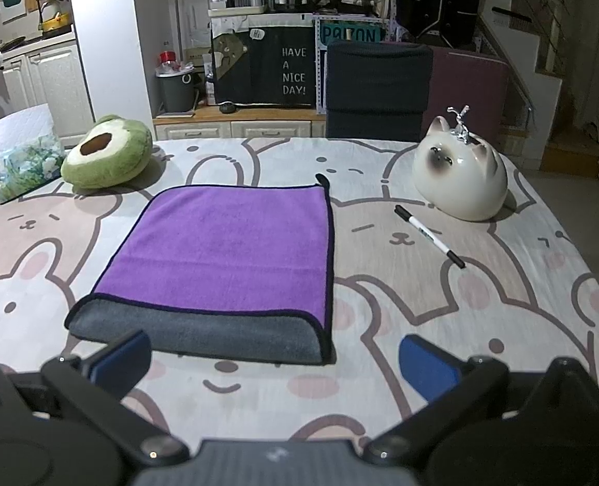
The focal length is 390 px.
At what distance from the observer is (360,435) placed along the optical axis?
30.8 cm

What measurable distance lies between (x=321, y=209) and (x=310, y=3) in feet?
6.069

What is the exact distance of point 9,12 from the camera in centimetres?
199.5

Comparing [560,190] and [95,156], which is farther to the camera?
[560,190]

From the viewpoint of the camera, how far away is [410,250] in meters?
0.502

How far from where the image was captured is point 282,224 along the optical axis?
53.8 cm

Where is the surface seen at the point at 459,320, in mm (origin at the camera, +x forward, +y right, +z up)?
(408, 185, -88)

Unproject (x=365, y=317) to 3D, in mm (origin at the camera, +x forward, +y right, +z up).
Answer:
(414, 73, -82)

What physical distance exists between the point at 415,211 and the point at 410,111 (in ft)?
2.924

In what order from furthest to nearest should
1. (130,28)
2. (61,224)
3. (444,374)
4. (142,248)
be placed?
(130,28)
(61,224)
(142,248)
(444,374)

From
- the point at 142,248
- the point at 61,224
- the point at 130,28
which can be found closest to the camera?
the point at 142,248

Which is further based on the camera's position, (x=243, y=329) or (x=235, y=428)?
(x=243, y=329)

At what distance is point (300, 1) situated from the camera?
6.029 feet

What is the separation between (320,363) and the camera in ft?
1.210

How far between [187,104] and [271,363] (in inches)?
86.91

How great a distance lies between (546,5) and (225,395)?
8.222 feet

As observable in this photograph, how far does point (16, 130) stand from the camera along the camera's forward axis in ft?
1.975

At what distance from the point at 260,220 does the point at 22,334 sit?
0.361m

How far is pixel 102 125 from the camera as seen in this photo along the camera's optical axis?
639 mm

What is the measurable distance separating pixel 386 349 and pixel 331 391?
7.6cm

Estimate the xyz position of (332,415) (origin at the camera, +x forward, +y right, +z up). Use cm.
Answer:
(32.5, 3.1, -15.7)

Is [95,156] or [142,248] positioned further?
[95,156]

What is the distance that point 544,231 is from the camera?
535 millimetres
